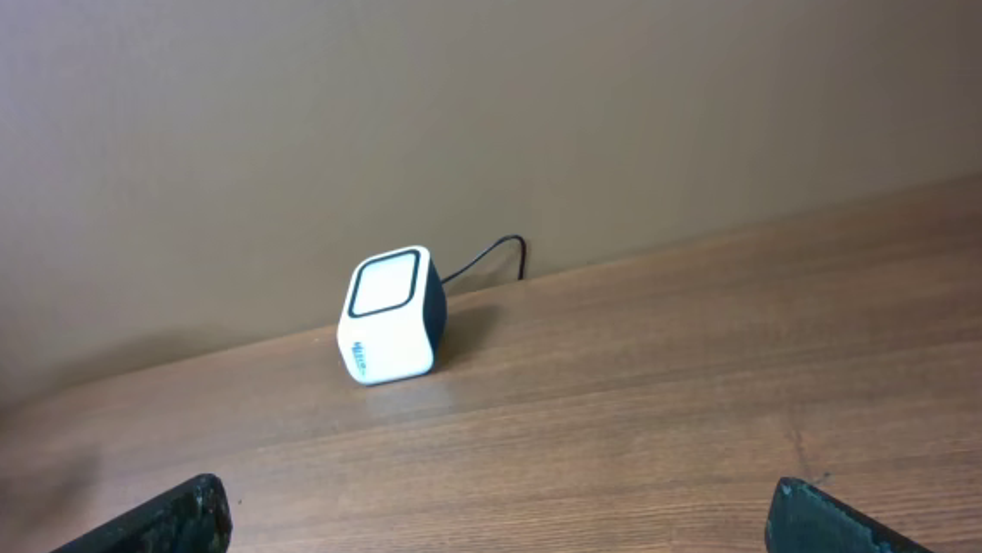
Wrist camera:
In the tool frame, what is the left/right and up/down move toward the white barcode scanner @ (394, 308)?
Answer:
To center the white barcode scanner @ (394, 308) on the tool axis, the gripper moves 3.9 in to the left and 6.1 in down.
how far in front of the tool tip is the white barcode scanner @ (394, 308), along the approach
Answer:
15.6 in more.
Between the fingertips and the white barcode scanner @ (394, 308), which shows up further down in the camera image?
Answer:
In the camera image, the fingertips appear further down.
